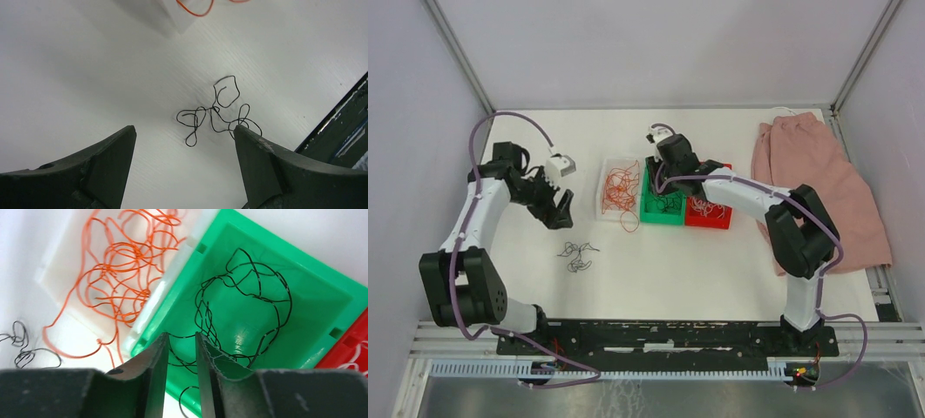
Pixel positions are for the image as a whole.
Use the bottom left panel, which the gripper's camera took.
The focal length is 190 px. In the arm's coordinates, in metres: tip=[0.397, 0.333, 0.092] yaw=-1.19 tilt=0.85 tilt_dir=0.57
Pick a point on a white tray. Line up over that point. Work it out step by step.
White tray: at (61, 257)
Where the gripper would land: (194, 325)
Error right in the image ~ -0.189 m
Error up in the image ~ 0.090 m
Image right, in the arm's axes = (cos(yaw), sin(yaw)) = (cos(-1.19), sin(-1.19)) = (0.372, -0.928)
Image up, in the arm's axes = (-sin(yaw), cos(yaw)) = (0.928, 0.372)
Move = error right * image right + error up * image up = -0.189 * (0.372, -0.928) + 0.090 * (0.928, 0.372) = (0.013, 0.209) m
Goal = tip + move = (0.397, 0.333) + (0.013, 0.209) = (0.410, 0.542) m
Length of the move = sqrt(0.013**2 + 0.209**2) = 0.209 m
Lined up to begin with (within 0.02 m)? 0.209 >= 0.02, so no
